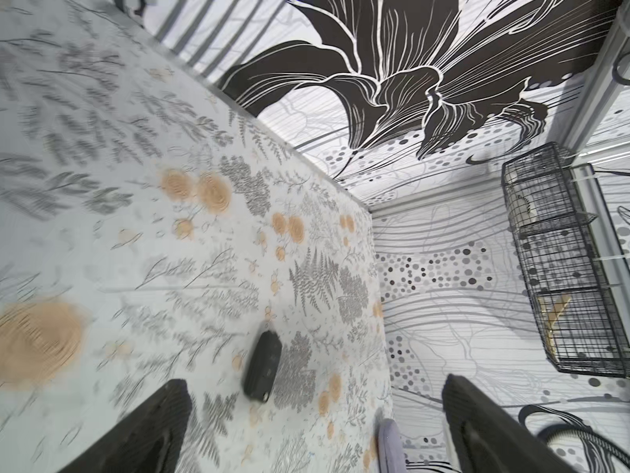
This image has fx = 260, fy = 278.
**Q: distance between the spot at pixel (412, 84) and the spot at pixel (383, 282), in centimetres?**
Somewhere around 49 centimetres.

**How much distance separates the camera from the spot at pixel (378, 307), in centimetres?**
Looks like 70 centimetres.

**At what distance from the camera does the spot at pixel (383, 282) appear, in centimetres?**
76 centimetres.

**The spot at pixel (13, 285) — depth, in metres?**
Roughly 0.15 metres from the viewpoint.

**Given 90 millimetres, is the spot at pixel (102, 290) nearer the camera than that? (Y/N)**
N.

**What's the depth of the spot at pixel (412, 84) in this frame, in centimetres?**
Its depth is about 40 centimetres.

